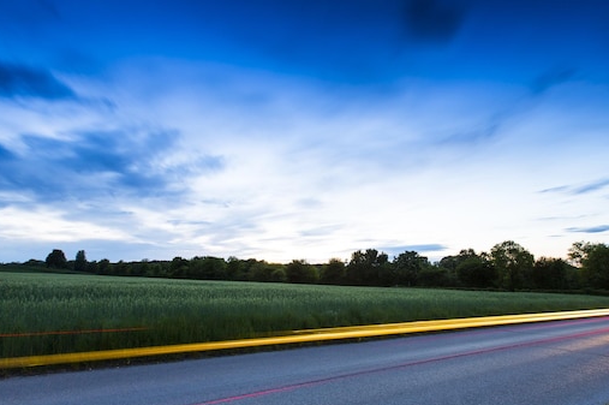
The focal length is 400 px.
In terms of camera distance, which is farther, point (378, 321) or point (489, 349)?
point (378, 321)

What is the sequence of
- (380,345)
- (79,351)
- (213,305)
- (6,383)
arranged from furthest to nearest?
(213,305), (380,345), (79,351), (6,383)

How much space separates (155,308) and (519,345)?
10.8 m

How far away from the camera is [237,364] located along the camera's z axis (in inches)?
311

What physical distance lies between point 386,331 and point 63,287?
18437 millimetres

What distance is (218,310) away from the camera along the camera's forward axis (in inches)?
510

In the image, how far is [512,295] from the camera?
41.7 m

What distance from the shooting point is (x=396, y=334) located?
13.0 metres

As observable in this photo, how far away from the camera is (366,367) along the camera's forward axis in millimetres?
7664

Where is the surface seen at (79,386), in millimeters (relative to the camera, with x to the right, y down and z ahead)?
(-3473, 2872, 6365)

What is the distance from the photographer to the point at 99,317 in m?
10.6

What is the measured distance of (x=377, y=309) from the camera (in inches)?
632

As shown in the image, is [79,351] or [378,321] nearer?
[79,351]

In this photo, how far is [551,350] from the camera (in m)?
9.73

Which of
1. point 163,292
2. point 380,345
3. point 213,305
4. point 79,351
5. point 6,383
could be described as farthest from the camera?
point 163,292

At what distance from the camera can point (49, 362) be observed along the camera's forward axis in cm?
769

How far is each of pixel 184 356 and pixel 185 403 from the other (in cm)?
376

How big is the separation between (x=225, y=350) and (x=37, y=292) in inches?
546

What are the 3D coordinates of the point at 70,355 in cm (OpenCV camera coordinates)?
(-456, 301, 807)

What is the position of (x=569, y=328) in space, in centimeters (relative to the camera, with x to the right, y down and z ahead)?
(1036, 494, 1479)

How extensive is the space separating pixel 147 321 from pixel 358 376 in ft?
20.5

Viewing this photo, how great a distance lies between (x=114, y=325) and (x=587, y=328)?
16.6m
